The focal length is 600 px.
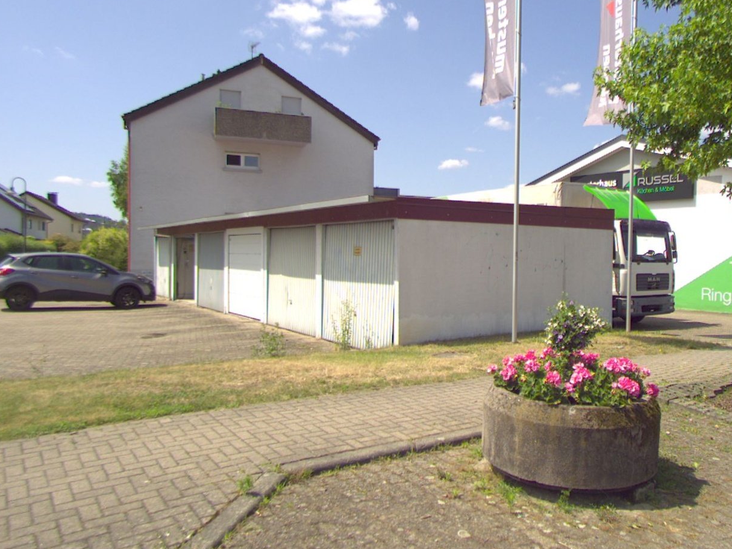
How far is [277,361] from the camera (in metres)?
7.64

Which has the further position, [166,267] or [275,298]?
[166,267]

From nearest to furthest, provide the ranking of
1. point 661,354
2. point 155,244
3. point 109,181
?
1. point 661,354
2. point 155,244
3. point 109,181

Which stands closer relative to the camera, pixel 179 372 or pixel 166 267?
pixel 179 372

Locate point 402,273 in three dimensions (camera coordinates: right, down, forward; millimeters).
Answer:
(585, -9, 9383)

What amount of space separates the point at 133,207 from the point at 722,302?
2393 centimetres

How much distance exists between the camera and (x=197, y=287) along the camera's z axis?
18.9 meters

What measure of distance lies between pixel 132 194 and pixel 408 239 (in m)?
21.3

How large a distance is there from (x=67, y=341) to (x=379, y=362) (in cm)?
679

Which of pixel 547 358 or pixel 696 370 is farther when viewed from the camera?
pixel 547 358

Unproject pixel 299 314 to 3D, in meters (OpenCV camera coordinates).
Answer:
(-1.35, 0.79, 12.64)

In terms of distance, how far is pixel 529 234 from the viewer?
35.6 feet

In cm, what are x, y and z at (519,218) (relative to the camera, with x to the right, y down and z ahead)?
(249, -88, 951)

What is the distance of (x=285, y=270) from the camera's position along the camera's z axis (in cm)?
1330

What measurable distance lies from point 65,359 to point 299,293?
445cm

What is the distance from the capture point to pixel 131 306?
18.6 meters

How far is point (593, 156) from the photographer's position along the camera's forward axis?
74.8ft

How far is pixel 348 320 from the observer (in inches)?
392

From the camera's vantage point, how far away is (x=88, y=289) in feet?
59.5

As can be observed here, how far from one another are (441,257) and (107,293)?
40.0ft

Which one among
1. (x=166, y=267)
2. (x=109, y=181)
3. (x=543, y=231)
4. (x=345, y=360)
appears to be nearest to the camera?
(x=345, y=360)

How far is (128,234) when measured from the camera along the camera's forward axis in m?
27.8

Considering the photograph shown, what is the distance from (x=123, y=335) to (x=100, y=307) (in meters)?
7.66
